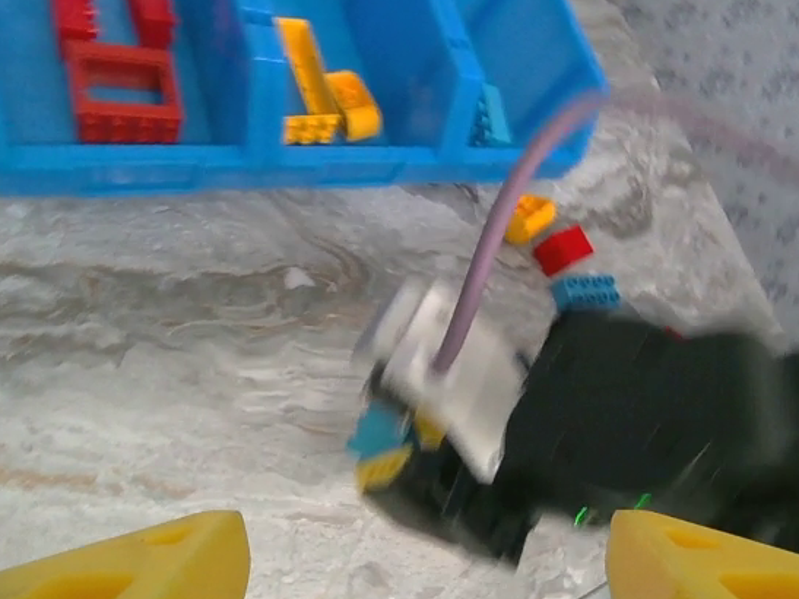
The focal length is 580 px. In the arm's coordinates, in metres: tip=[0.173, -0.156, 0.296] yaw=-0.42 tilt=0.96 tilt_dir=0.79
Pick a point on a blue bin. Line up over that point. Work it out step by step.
Blue bin: at (430, 40)
Going straight down, the gripper lands at: (202, 571)
Error right in the image ≈ 0.094 m
Error up in the image ≈ 0.369 m
Image right, in the arm's axes = (cos(yaw), sin(yaw)) = (cos(-0.42), sin(-0.42)) = (0.913, -0.408)
Image up, in the arm's axes = (-sin(yaw), cos(yaw)) = (0.408, 0.913)
Move = error right × image right + error up × image up = 0.094 × (0.913, -0.408) + 0.369 × (0.408, 0.913) = (0.236, 0.299) m
Goal = tip + move = (0.173, -0.156) + (0.236, 0.299) = (0.409, 0.143) m
Length of the move = √(0.236² + 0.299²) = 0.381 m
Lined up before the move (within 0.02 m)? 0.381 ≥ 0.02, so no
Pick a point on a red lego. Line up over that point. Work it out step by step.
Red lego: at (95, 63)
Going straight down, the gripper lands at: (202, 571)
Error right in the image ≈ -0.121 m
Error up in the image ≈ 0.307 m
Image right, in the arm's axes = (cos(yaw), sin(yaw)) = (cos(-0.42), sin(-0.42)) = (0.913, -0.408)
Image up, in the arm's axes = (-sin(yaw), cos(yaw)) = (0.408, 0.913)
Move = error right × image right + error up × image up = -0.121 × (0.913, -0.408) + 0.307 × (0.408, 0.913) = (0.015, 0.330) m
Goal = tip + move = (0.173, -0.156) + (0.015, 0.330) = (0.188, 0.174) m
Length of the move = √(0.015² + 0.330²) = 0.330 m
Lined up before the move (within 0.02 m)? 0.330 ≥ 0.02, so no
